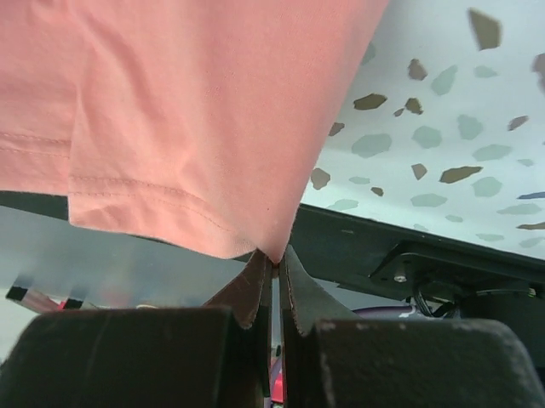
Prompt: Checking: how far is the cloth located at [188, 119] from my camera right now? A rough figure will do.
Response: 144 mm

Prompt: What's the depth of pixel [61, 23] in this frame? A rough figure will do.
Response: 130 mm

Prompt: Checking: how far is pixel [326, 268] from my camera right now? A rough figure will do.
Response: 298 mm

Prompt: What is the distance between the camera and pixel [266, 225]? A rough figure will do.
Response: 132 mm

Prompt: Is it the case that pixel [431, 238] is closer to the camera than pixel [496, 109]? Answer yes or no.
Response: No

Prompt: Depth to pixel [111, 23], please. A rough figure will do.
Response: 126 mm

